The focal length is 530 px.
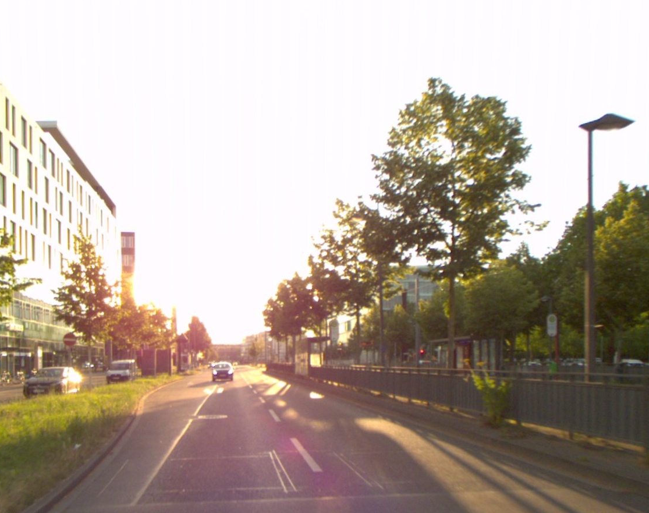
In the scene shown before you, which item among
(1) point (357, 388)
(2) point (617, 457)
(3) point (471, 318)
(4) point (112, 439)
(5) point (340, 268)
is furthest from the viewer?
(3) point (471, 318)

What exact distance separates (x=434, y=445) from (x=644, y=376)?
19.0 metres

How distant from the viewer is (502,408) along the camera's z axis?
953 cm

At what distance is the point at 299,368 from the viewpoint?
3893 cm

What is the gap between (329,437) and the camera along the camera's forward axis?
10654 millimetres

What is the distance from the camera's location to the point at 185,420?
13.6 m

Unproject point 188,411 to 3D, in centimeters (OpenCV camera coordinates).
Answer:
(-442, 491, 1610)

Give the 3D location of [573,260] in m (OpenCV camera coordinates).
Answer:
(19.61, 0.89, 48.48)

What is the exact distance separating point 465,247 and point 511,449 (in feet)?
19.8

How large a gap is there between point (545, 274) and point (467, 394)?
5260cm

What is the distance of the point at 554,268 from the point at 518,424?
2006 inches

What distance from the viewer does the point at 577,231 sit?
2010 inches

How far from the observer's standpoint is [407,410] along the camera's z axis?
14443mm

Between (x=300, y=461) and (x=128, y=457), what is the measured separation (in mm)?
3002

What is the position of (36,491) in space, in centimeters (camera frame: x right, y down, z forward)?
(-337, 269, 535)

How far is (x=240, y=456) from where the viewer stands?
27.8 ft

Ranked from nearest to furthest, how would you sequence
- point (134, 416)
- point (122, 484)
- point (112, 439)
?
point (122, 484) < point (112, 439) < point (134, 416)

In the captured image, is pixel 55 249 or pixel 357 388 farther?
pixel 55 249

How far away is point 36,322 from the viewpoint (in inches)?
1868

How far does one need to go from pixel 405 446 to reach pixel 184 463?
4.07 metres

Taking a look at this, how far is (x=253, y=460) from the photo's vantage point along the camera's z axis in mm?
8099

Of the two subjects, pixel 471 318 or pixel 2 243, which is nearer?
pixel 2 243

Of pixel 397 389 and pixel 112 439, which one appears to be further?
pixel 397 389
